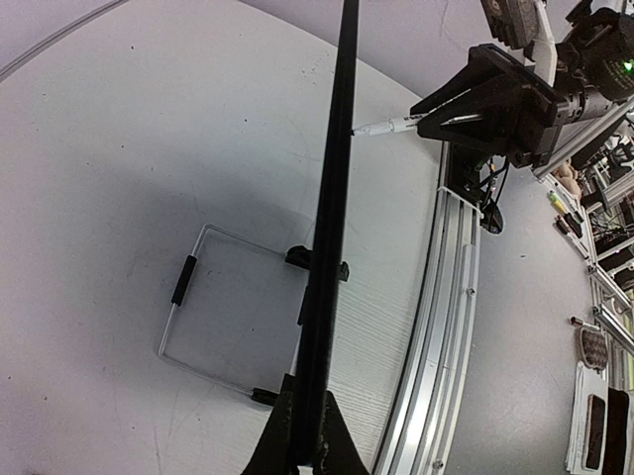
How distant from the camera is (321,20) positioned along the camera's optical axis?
2.102ft

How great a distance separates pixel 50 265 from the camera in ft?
0.91

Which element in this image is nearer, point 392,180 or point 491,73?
point 491,73

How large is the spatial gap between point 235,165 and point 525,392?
545 mm

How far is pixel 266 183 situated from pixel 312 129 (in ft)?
0.45

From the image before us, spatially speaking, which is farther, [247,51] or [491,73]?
[247,51]

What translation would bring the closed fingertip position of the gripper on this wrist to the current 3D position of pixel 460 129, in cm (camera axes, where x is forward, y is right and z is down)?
(13.5, 11.4, -12.9)

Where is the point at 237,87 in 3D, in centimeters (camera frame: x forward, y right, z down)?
(48.6, -11.1, -22.4)

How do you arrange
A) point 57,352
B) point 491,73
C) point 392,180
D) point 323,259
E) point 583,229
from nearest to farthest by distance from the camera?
point 323,259 → point 491,73 → point 57,352 → point 392,180 → point 583,229

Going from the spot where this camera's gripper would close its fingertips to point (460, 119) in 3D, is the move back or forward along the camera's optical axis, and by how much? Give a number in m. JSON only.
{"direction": "forward", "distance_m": 0.134}

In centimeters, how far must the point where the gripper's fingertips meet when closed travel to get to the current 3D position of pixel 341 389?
26.6

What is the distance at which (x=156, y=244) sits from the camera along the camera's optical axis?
333 millimetres

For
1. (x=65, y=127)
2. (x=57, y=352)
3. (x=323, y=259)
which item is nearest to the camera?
(x=323, y=259)

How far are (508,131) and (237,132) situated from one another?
341 mm

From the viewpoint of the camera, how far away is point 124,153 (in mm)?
366

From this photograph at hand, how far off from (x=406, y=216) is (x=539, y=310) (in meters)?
0.32

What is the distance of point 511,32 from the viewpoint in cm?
16.6

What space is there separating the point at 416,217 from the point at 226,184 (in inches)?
10.98

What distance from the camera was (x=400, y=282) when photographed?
423mm

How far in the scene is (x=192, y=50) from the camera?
494mm

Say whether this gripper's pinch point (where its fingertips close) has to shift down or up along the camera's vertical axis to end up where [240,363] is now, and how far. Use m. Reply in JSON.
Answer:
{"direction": "down", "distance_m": 0.078}

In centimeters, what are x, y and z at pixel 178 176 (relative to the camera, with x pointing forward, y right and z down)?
(38.0, -15.5, -6.6)

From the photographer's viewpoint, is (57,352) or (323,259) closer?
(323,259)

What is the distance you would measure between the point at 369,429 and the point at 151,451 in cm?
22.5

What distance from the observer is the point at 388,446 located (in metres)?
0.31

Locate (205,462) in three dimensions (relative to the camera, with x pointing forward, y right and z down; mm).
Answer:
(251, -95, 213)

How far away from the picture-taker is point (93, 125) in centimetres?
36.7
